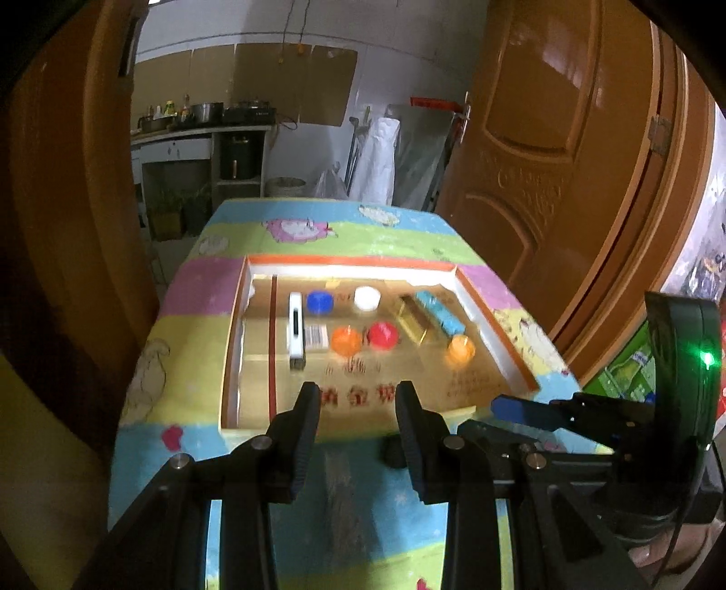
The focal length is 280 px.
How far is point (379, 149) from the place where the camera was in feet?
4.228

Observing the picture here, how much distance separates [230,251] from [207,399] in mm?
251

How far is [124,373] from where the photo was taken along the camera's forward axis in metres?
0.193

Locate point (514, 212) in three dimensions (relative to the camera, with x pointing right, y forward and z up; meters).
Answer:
(0.474, 0.717, 0.323)

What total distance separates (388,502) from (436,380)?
131 mm

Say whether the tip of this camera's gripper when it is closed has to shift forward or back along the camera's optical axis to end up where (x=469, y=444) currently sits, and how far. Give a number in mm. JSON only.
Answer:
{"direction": "back", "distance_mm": 56}

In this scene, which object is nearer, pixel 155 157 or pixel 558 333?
pixel 558 333

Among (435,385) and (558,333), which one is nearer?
(435,385)

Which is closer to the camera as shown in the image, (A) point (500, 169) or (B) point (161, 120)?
(A) point (500, 169)

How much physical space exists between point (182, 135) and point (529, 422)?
183.2cm

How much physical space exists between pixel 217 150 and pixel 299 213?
1.310 m

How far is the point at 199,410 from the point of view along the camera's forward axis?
196mm

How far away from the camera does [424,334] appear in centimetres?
29.2

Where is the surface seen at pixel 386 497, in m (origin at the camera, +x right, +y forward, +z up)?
(0.020, 0.177, -0.135)

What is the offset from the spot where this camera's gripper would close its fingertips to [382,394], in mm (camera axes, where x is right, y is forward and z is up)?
(21, 116, -35)

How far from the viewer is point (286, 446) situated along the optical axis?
0.076 m

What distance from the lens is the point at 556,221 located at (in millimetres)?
559

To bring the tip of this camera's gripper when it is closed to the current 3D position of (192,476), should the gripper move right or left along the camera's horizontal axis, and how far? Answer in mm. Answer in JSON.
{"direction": "left", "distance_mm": 46}

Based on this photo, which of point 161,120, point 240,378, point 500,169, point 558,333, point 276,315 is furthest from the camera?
point 161,120

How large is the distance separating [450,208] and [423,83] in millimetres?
1464

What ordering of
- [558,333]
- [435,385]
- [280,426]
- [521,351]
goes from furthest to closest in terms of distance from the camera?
[558,333] > [521,351] > [435,385] > [280,426]

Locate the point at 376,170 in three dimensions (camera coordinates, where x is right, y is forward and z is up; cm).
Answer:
(9.0, 136.5, 79.6)

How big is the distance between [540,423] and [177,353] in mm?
316

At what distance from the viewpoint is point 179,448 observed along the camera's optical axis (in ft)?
0.546

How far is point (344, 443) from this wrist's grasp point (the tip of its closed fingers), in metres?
0.100

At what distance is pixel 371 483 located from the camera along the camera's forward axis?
0.605 ft

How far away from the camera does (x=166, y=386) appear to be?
201 mm
